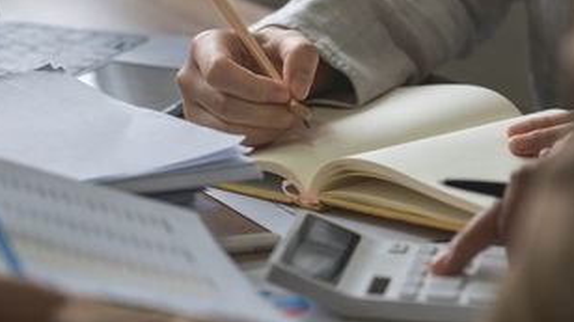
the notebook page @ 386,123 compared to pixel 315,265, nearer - Pixel 315,265.
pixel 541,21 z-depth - 7 feet.
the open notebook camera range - 5 feet.
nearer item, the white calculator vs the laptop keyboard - The white calculator.
